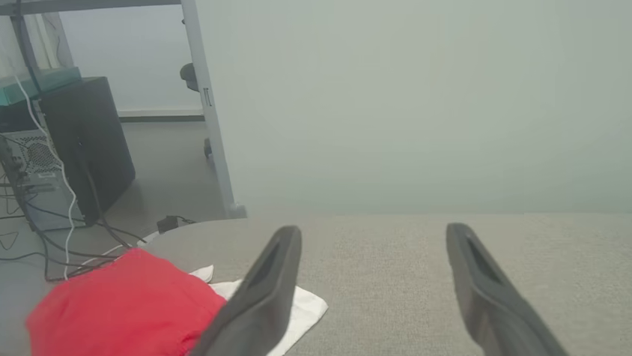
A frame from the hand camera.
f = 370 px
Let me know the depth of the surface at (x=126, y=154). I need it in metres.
1.83 m

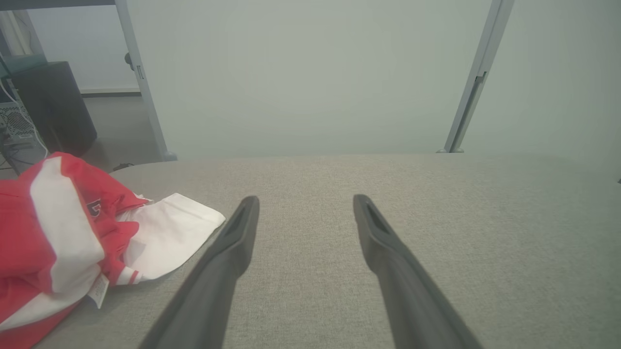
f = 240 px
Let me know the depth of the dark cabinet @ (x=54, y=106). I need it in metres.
1.10 m

